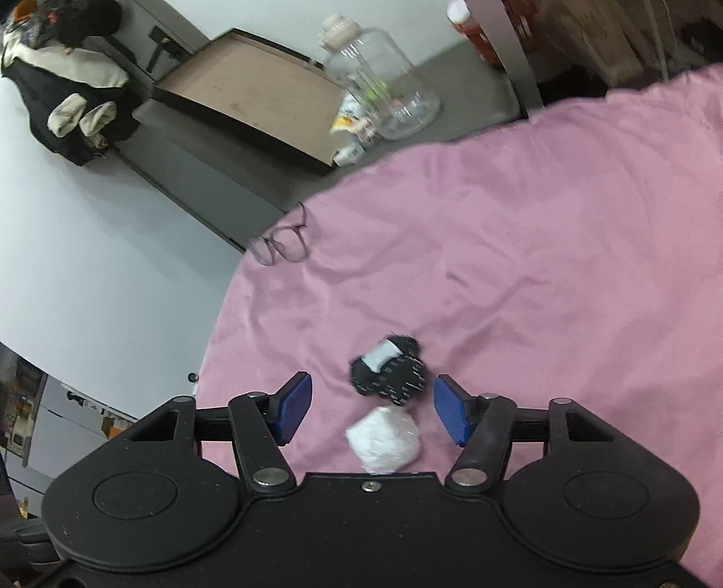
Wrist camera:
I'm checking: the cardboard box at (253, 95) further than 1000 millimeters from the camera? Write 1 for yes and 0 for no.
0
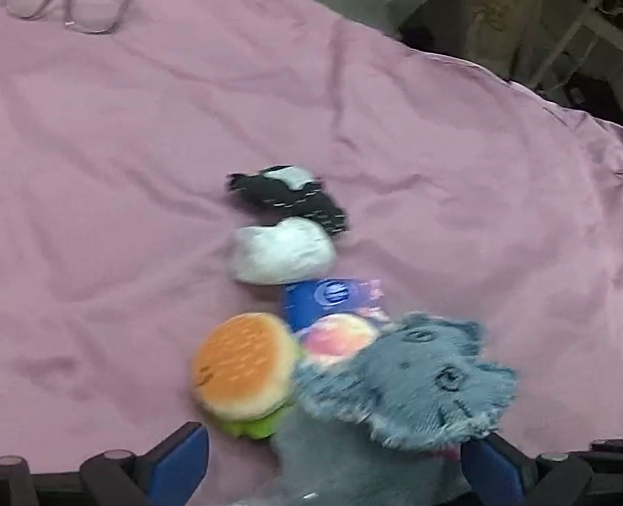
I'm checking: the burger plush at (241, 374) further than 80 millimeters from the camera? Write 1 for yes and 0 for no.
1
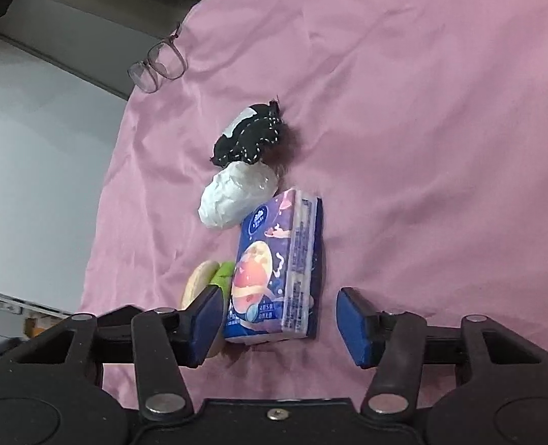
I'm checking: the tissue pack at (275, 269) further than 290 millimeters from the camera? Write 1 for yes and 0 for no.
0
